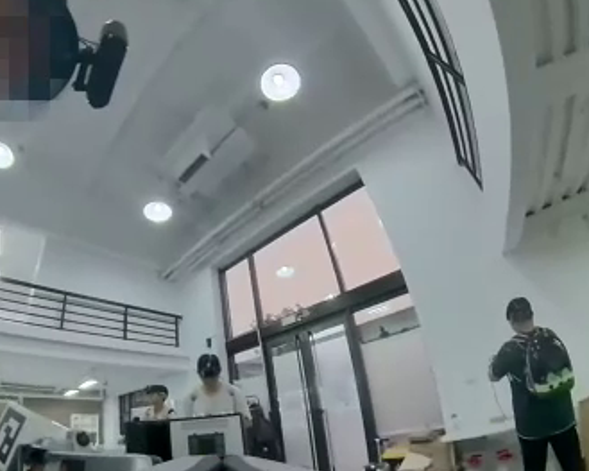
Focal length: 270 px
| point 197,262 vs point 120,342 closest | point 120,342 |
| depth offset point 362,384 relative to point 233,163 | -139 centimetres |
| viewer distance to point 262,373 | 435 centimetres |
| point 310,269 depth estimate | 475 centimetres |
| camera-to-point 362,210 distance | 466 centimetres |
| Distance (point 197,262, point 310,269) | 269 centimetres |
